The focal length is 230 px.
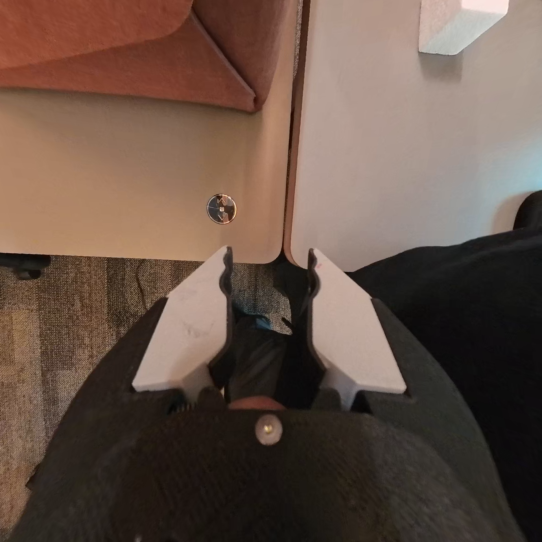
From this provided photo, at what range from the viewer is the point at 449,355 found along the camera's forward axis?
163mm

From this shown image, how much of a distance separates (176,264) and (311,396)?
90.7 cm

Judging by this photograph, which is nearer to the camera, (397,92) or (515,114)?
(397,92)

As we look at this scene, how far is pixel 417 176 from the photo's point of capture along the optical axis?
0.268 m

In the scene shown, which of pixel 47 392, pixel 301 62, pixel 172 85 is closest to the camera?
pixel 172 85

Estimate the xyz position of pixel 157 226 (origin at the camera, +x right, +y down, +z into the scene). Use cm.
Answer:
(-13.1, -5.1, 26.3)

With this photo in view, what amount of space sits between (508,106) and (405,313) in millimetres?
307

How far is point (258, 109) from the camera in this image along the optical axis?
256 mm

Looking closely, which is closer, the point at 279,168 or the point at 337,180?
the point at 337,180

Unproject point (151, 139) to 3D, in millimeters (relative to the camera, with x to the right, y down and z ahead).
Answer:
(-131, -145, 250)

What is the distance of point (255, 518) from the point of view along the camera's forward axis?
0.127ft

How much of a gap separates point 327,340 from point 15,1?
20.7 centimetres

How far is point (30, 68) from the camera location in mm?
176

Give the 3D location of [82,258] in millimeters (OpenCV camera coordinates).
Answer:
(-771, -50, 931)

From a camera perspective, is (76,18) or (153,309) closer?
(153,309)

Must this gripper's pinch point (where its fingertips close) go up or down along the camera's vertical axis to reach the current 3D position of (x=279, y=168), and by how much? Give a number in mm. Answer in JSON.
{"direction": "up", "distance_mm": 109}

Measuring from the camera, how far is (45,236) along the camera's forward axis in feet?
0.803

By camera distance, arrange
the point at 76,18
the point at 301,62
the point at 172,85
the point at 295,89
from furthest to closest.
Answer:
the point at 295,89 > the point at 301,62 > the point at 172,85 > the point at 76,18

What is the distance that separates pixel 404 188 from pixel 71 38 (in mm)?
303

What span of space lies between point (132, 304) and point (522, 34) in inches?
47.85

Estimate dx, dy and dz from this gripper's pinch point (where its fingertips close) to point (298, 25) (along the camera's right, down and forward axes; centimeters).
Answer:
(3.2, -26.5, 10.7)

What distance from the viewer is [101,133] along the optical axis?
24.2 centimetres

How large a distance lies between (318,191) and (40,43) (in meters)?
0.223

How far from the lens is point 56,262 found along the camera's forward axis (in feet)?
3.011

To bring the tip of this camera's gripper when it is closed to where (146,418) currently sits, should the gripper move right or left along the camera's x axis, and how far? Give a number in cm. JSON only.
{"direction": "left", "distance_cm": 3.0}

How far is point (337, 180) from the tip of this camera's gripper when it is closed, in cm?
15.1

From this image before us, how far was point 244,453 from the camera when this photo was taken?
0.046 metres
